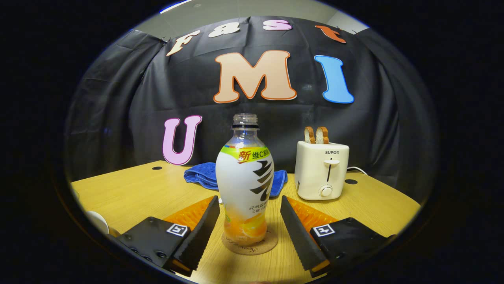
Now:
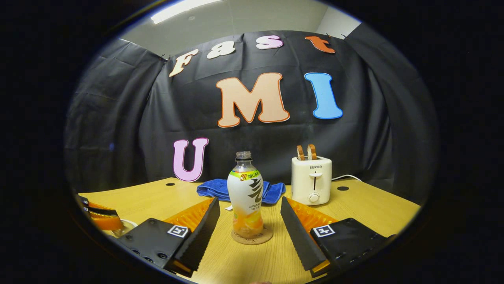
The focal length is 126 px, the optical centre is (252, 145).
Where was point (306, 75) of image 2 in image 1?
[316, 57]
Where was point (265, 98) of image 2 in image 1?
[270, 74]
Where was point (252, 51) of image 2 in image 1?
[258, 32]
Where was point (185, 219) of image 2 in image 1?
on the gripper
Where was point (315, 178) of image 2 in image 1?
[330, 166]
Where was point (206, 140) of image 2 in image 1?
[199, 118]
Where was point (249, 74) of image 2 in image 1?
[253, 51]
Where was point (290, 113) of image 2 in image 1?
[297, 91]
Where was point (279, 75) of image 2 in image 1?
[287, 54]
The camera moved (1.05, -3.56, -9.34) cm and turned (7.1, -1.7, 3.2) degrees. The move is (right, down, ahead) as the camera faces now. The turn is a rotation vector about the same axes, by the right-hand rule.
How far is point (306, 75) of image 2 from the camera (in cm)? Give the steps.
Match in image 1: (316, 57)
Lens distortion: too large to triangulate
Estimated depth ≈ 65.9 cm
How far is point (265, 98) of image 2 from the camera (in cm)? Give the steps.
Match in image 1: (270, 74)
Lens distortion: too large to triangulate
Estimated depth ≈ 69.5 cm
